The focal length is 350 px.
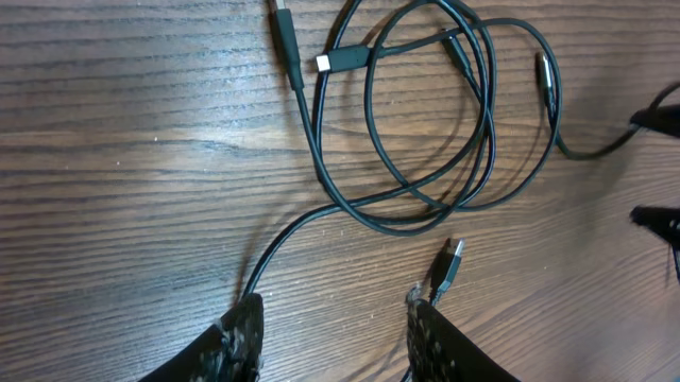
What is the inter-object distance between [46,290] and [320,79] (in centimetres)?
16.6

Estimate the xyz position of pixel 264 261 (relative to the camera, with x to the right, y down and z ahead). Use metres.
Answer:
(-0.044, 0.039, 0.195)

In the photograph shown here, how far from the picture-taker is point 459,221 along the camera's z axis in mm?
264

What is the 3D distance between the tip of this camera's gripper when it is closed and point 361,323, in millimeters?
156

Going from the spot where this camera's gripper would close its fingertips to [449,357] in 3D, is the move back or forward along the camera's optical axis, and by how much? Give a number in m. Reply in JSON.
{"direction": "back", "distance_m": 0.032}

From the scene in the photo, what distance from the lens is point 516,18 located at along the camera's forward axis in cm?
25.2

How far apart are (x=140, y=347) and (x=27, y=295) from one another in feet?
0.182

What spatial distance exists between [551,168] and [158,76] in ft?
1.016

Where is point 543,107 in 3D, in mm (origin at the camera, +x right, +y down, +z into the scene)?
(168, -70, 284)

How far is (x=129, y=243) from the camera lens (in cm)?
16.5

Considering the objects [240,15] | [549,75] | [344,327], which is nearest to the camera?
[240,15]

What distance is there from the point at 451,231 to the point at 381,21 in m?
0.156

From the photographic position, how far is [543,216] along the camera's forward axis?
12.29 inches

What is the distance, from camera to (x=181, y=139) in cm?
16.7

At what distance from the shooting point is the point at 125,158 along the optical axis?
0.518 feet

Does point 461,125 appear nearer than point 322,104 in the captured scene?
No

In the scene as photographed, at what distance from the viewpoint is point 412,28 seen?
214 millimetres

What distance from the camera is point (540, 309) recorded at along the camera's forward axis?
13.38 inches

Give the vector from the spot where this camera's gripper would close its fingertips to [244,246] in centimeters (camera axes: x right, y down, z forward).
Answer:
(-5.2, -0.3, 9.6)

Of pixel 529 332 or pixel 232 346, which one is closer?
pixel 232 346

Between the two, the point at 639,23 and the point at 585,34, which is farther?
the point at 639,23

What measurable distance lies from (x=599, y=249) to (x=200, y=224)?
404 millimetres

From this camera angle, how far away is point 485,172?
0.258 metres

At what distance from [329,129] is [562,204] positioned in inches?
9.90

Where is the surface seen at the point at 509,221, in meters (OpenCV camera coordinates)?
(0.143, 0.025, 0.291)

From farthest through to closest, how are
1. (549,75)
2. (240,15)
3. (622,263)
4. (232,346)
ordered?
1. (622,263)
2. (549,75)
3. (240,15)
4. (232,346)

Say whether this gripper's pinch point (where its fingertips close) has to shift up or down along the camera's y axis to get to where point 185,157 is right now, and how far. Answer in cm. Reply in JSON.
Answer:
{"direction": "up", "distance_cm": 5.1}
